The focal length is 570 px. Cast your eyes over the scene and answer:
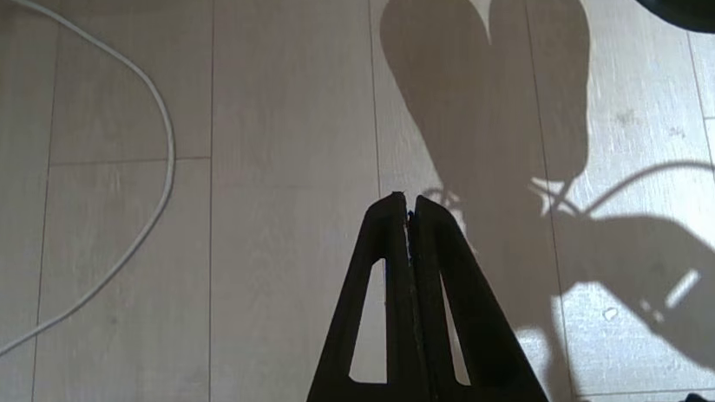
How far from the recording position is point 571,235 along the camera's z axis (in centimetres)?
64.4

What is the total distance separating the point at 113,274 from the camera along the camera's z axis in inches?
25.21

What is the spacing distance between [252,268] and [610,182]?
0.427 metres

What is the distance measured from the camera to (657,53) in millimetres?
700

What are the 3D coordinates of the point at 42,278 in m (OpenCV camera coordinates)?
(-0.362, 0.089, 0.642)

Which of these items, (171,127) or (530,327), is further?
(171,127)

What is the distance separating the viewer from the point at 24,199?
0.666 metres

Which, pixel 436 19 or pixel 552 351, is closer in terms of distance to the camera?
pixel 552 351

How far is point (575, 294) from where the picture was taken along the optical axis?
0.627 m

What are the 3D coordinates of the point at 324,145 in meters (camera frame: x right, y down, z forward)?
(-0.038, -0.065, 0.677)

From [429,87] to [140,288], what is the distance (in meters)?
0.414

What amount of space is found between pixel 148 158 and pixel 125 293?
6.37 inches

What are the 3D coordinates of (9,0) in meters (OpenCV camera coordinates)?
(-0.443, -0.255, 0.730)

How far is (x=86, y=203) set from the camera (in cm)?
66.3

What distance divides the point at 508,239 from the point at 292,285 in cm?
25.1

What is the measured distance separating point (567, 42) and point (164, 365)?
61.2 centimetres

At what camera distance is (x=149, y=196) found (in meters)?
0.663

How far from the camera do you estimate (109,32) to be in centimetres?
71.9

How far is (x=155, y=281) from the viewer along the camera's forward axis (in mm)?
637

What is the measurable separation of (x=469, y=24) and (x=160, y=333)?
0.521m
